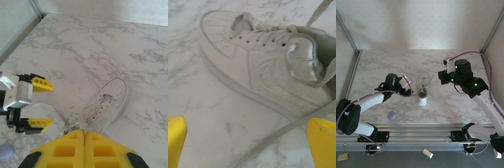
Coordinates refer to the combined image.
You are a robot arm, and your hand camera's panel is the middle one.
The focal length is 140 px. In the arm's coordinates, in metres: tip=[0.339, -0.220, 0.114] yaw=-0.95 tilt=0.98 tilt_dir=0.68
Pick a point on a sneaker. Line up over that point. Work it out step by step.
Sneaker: at (267, 74)
Where the gripper would land: (253, 137)
Offset right in the image ≈ 0.018 m
Offset up in the image ≈ 0.058 m
Image right, in the arm's axes = (cos(yaw), sin(yaw)) = (cos(-0.95), sin(-0.95)) = (0.582, -0.813)
Image up, in the arm's axes = (-sin(yaw), cos(yaw)) = (0.813, 0.582)
Move = offset right × image right + offset up × image up = 0.018 × (0.582, -0.813) + 0.058 × (0.813, 0.582) = (0.058, 0.019) m
New position = tip + move = (0.339, -0.220) + (0.058, 0.019) = (0.397, -0.201) m
Length of the move = √(0.058² + 0.019²) = 0.061 m
Already lined up (within 0.02 m)? 0.061 ≥ 0.02, so no
